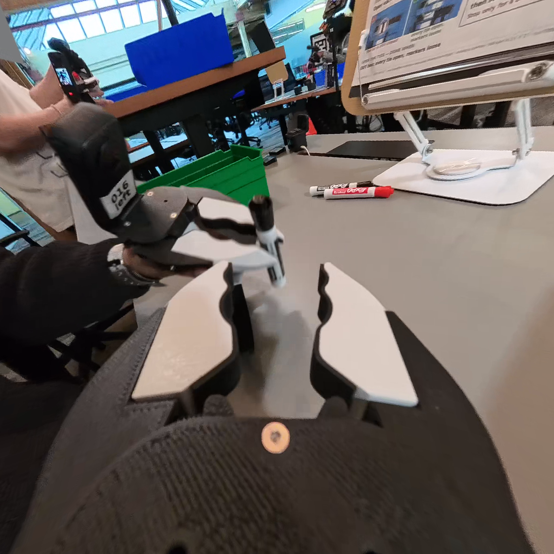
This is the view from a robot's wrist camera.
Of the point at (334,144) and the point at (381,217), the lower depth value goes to the point at (381,217).
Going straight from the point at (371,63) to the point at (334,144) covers 40.0 cm.
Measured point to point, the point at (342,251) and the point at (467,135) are 43.0 cm apart.
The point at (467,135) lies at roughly 48.5 cm from the camera.
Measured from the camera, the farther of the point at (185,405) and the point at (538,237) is the point at (538,237).
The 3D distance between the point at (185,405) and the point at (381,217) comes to 37.1 cm.
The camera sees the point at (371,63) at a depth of 33.7 cm.
